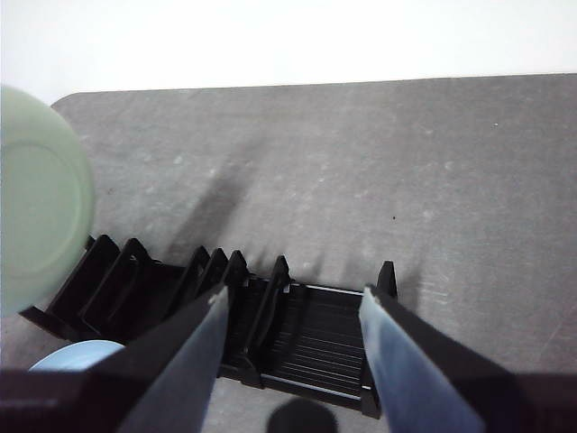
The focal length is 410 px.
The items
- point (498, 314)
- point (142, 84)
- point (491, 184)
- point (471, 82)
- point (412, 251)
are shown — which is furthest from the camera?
point (142, 84)

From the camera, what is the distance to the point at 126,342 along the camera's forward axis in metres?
0.455

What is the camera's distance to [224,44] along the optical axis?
0.727 m

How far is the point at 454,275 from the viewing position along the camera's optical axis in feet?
1.425

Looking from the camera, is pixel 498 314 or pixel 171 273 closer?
pixel 498 314

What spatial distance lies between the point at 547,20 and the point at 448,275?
393 millimetres

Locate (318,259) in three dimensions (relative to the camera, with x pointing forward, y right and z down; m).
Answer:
(0.490, 0.028, 0.053)

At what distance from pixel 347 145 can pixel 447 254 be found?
0.230 meters

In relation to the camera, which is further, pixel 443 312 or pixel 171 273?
pixel 171 273

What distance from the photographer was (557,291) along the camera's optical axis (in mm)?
398

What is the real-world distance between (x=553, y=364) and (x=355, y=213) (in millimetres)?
258

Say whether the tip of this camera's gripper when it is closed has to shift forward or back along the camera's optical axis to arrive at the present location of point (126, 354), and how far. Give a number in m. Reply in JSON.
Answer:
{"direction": "back", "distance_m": 0.049}

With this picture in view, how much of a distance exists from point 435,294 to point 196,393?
0.373 m

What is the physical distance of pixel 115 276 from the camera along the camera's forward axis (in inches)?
18.11

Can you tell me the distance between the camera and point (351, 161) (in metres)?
0.580

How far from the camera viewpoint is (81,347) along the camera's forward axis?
0.405m

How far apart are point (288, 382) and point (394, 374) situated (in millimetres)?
313

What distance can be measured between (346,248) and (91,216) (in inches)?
11.05

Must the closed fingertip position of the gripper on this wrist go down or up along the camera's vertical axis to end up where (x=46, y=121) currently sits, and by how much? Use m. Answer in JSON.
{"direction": "up", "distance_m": 0.108}

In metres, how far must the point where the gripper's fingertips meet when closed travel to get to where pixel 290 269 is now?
0.359

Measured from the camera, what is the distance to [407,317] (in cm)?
10.4

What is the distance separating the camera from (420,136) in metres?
0.578

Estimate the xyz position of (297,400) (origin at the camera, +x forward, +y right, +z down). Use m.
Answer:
(0.393, 0.001, 0.179)

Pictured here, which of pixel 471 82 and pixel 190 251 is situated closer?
pixel 190 251

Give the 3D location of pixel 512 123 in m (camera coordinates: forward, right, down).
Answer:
(0.552, 0.293, -0.125)

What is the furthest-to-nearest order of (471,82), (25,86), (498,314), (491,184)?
(25,86), (471,82), (491,184), (498,314)

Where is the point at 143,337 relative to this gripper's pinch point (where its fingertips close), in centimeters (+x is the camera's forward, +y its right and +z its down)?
(-4.2, -3.4, 0.2)
